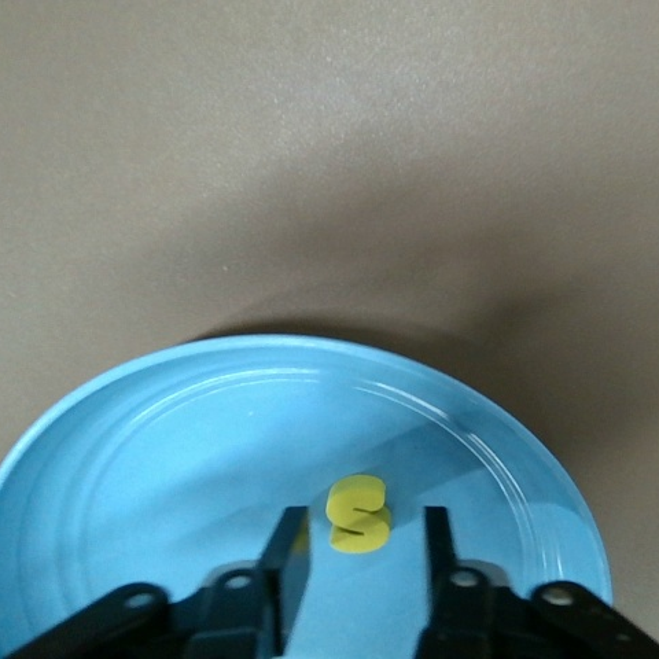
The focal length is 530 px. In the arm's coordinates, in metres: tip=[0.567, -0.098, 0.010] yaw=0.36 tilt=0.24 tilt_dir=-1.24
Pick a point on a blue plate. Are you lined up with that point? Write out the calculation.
Blue plate: at (120, 467)
Spot straight below the gripper: (365, 528)
Gap right in the image ≈ -0.077 m
Gap up in the image ≈ 0.019 m
Image right, in the arm's axes = (cos(yaw), sin(yaw)) = (cos(0.36), sin(0.36)) = (0.936, 0.352)
Image up, in the arm's axes = (-sin(yaw), cos(yaw)) = (-0.352, 0.936)
Move = gap right × image right + gap up × image up = -0.077 × (0.936, 0.352) + 0.019 × (-0.352, 0.936) = (-0.079, -0.009) m
Target = tip + move = (0.567, -0.098) + (-0.079, -0.009) = (0.488, -0.107) m
Length of the move = √((-0.079)² + (-0.009)²) = 0.080 m
Lined up (within 0.02 m)? 0.080 ≥ 0.02, so no
